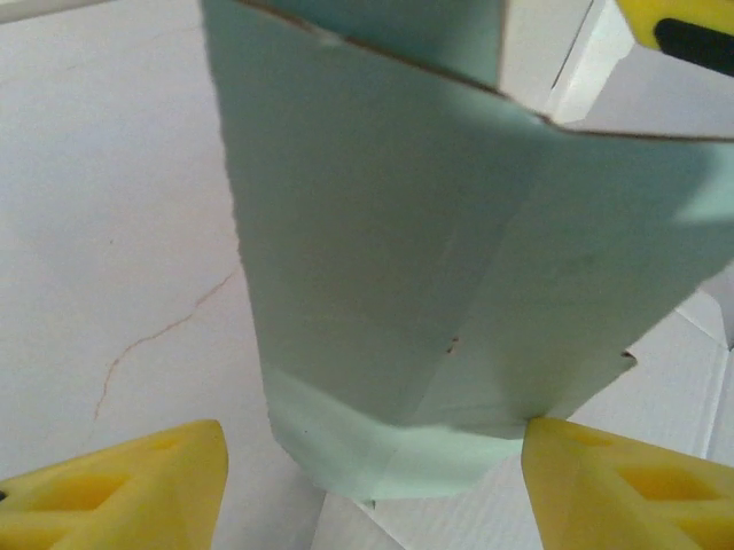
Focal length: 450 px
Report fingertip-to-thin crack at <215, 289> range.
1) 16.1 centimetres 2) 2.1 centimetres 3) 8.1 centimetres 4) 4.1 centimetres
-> 1
